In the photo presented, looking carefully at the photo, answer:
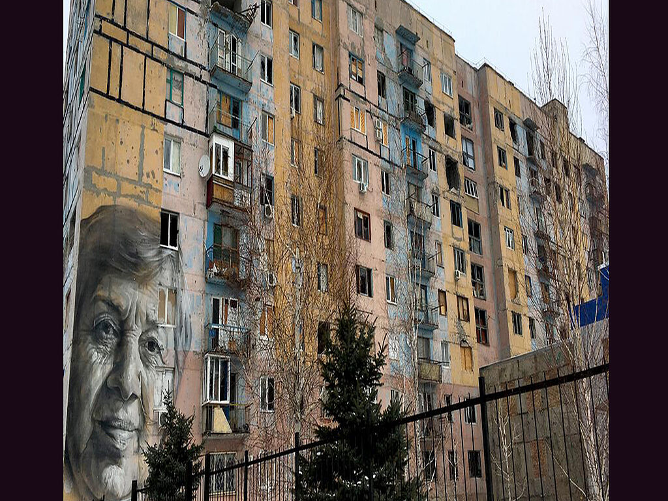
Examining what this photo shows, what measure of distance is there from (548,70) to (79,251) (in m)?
13.4

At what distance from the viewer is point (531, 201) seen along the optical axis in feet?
114

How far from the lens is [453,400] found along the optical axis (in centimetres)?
2817

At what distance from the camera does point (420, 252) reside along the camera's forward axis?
27672 millimetres

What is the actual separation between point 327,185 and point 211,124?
4.50 metres

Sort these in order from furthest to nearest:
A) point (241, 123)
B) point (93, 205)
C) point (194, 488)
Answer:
1. point (241, 123)
2. point (93, 205)
3. point (194, 488)

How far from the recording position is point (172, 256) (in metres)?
19.9

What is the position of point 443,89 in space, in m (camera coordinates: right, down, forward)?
(5.52, -8.12, 32.03)

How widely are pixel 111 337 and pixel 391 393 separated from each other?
1084 cm

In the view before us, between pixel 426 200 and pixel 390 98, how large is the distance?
4.97 m

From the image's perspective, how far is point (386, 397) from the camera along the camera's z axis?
2411 centimetres

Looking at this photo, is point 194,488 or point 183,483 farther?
point 183,483

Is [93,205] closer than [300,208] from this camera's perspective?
Yes

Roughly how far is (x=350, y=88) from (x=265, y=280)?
10.7 meters

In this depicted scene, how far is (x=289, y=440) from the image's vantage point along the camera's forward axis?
17.7 meters

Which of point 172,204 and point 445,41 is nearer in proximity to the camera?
point 172,204

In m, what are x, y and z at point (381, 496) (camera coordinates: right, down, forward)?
(0.61, 3.20, 8.23)

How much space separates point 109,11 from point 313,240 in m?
9.74

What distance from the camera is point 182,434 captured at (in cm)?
1395

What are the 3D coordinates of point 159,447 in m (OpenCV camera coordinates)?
(-4.24, 4.78, 15.42)

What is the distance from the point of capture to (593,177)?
16609mm

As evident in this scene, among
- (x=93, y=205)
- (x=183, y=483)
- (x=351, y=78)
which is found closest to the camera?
(x=183, y=483)

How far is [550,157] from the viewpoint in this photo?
14617mm
